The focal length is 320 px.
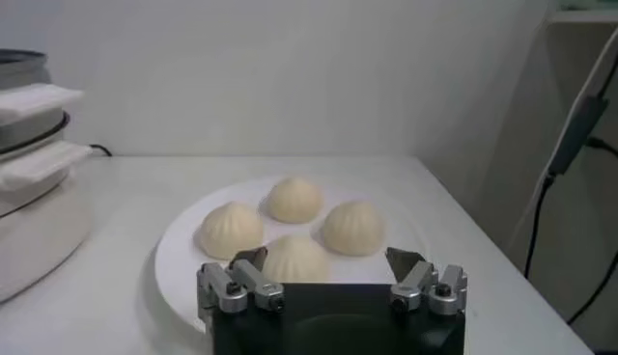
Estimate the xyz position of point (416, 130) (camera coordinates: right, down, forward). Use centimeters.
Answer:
(22.1, -10.2, 67.0)

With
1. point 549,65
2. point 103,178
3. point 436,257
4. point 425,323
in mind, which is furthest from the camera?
point 549,65

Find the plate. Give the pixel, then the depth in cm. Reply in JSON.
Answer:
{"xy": [184, 255], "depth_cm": 36.3}

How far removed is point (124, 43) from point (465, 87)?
65.0cm

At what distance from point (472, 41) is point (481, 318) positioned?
0.500m

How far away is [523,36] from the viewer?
0.595 m

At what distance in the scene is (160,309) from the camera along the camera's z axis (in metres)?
0.316

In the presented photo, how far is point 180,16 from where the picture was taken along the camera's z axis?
539 millimetres

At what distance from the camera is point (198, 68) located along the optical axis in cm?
57.9

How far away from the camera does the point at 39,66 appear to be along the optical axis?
0.335m

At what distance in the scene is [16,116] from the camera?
26.1 centimetres

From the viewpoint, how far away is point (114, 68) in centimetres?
57.2

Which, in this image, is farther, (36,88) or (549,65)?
(549,65)

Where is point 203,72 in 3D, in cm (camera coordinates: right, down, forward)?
(-20.3, -19.7, 58.4)

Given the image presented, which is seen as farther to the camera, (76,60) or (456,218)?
(76,60)

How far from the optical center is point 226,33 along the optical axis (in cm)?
55.5

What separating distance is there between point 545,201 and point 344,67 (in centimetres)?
60.5

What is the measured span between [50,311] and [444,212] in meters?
0.518
